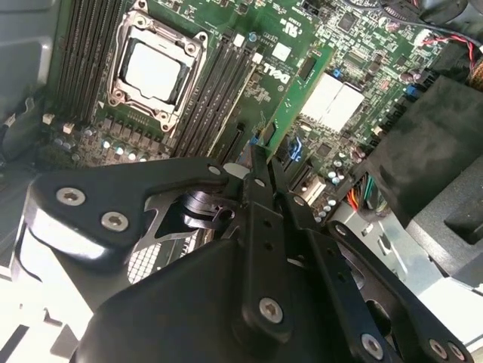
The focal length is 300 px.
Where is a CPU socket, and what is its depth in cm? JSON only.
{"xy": [158, 62], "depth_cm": 26.6}
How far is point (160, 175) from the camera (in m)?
0.10
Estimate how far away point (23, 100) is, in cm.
27.2
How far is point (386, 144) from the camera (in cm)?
26.4
